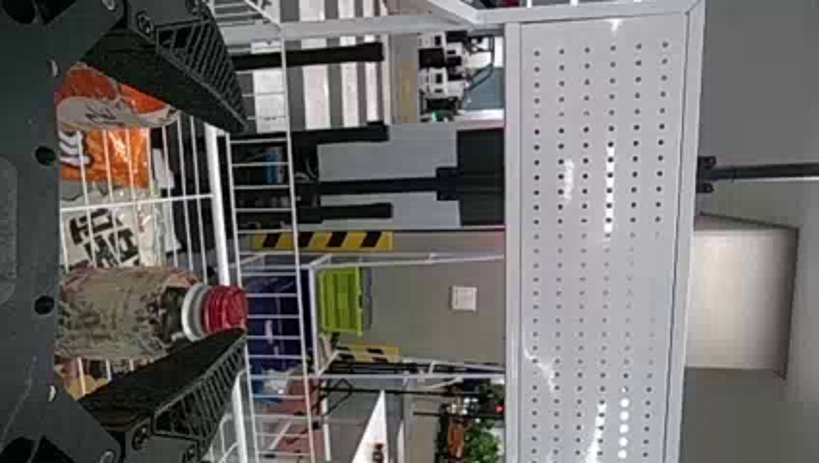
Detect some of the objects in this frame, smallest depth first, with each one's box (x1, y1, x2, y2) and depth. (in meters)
bottle with red cap: [56, 268, 247, 361], 0.274 m
white perforated metal panel: [512, 14, 693, 463], 0.425 m
orange snack bag: [60, 129, 151, 189], 0.491 m
green plastic crate: [319, 268, 365, 336], 1.940 m

